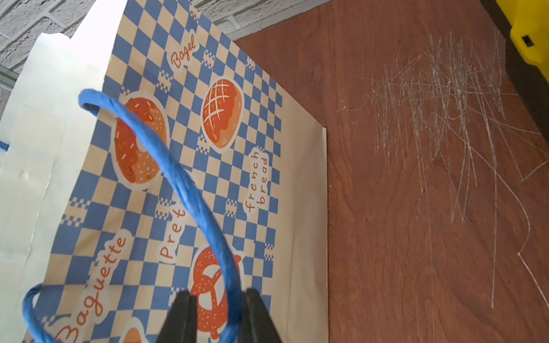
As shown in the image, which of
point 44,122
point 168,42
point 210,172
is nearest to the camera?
point 168,42

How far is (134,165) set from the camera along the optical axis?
16.4cm

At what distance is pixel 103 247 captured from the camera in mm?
148

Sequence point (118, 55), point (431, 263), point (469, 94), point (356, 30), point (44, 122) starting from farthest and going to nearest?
point (356, 30) → point (469, 94) → point (431, 263) → point (44, 122) → point (118, 55)

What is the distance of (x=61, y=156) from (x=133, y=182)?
13.9 cm

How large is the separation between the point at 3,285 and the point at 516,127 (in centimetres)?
43.6

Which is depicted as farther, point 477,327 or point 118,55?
point 477,327

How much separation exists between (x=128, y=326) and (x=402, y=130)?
303 mm

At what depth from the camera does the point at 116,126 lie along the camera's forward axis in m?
0.154

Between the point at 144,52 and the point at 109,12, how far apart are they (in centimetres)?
3.3

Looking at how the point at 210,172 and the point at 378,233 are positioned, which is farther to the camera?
the point at 378,233

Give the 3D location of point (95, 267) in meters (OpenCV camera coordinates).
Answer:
(-0.087, 0.043, 0.144)

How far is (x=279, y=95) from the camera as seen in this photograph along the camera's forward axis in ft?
0.996

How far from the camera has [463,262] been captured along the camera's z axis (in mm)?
299

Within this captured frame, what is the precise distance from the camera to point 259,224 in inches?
9.97

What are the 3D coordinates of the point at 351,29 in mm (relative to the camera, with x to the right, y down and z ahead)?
(98, -175, 412)

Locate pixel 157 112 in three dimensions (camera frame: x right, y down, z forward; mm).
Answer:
(-72, -34, 178)

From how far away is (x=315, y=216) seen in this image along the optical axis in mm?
337

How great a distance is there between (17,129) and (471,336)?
0.394 m

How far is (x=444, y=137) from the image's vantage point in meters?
0.330

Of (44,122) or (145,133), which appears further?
(44,122)

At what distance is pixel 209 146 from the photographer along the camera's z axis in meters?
0.215

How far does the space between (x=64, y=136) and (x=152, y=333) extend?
0.183 m
